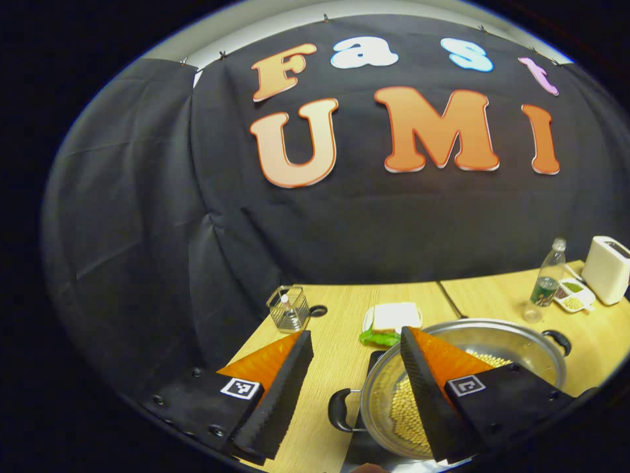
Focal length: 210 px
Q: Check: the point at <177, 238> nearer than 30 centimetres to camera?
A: No
